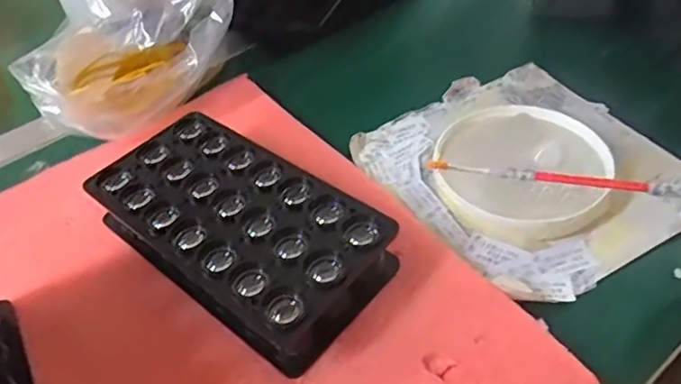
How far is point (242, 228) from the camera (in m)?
0.339
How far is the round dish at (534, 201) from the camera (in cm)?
39.9
